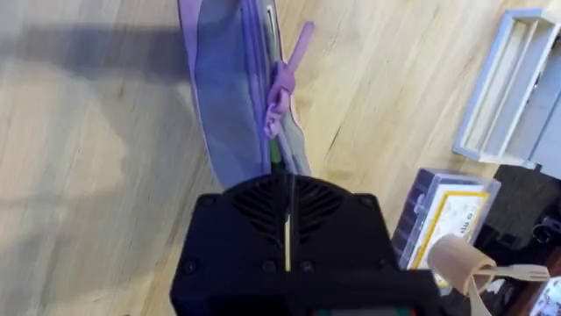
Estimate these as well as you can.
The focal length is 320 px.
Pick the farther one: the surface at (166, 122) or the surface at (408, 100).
The surface at (408, 100)
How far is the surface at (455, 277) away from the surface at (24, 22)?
50.4 cm
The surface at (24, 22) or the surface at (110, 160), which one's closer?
The surface at (24, 22)
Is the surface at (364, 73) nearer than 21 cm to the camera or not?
No
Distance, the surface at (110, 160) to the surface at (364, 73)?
25.7 cm
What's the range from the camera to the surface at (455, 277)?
40.9 cm
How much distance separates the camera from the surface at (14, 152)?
23.9 cm
